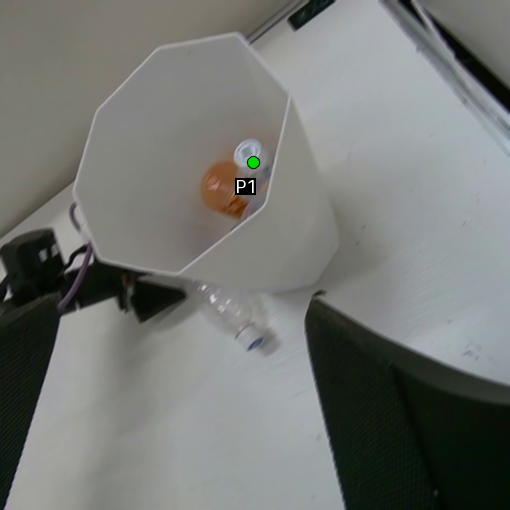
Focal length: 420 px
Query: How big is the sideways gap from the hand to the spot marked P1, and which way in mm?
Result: Right by 60 mm
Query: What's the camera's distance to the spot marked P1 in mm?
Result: 418 mm
